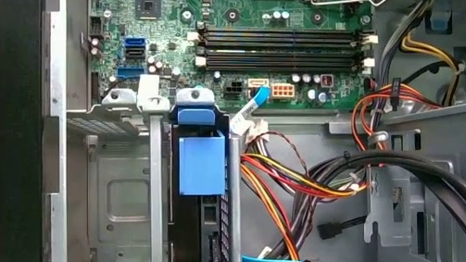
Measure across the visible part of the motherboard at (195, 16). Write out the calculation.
Real span ~ 24.6 cm
Edge pixels: (91, 16), (371, 16)
Span in pixels = 371 - 91 = 280 px
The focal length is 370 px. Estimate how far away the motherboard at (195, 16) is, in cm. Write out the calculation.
Distance = focal length * real span / span in pixels = 370 * 24.6 / 280 = 32.5 cm
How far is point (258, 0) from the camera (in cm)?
32.0
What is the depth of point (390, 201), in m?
0.28
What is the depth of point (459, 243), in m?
0.23
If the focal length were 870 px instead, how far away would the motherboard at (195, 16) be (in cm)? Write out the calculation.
Distance = focal length * real span / span in pixels = 870 * 24.6 / 280 = 76.4 cm
